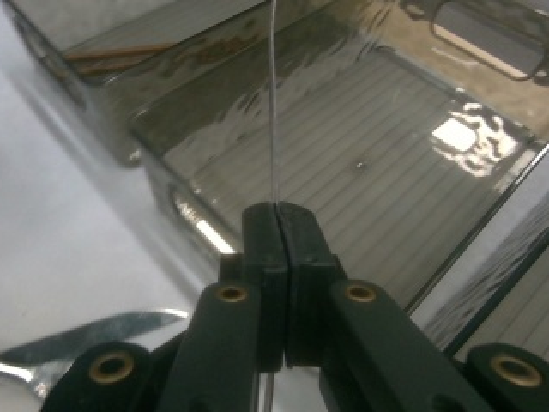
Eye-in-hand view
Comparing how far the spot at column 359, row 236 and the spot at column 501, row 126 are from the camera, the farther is the spot at column 501, row 126.
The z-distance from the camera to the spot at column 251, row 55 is 227 millimeters.
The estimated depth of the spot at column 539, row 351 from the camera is 217 millimeters.
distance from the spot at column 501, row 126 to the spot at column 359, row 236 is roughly 164 millimeters
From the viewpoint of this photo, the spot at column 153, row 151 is 173 millimeters away.
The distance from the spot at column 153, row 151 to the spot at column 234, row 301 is 125 millimeters.
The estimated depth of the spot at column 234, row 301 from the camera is 66 millimeters.
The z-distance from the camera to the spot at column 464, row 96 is 323 millimeters.
